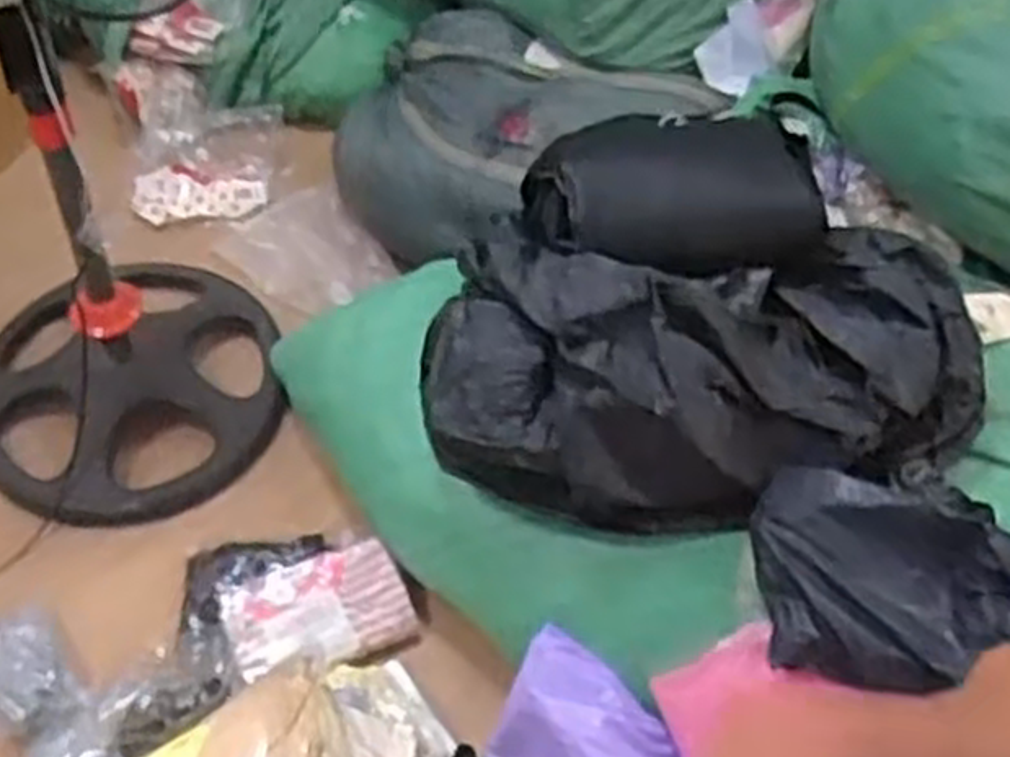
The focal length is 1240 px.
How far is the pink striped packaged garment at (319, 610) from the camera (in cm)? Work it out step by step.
Opposite edges: (227, 644), (406, 584)
Real span ~ 23.5 cm
Span in pixels = sqrt((406 - 227)**2 + (644 - 584)**2) = 189 px
Depth = focal length * real span / span in pixels = 1240 * 23.5 / 189 = 154.2 cm
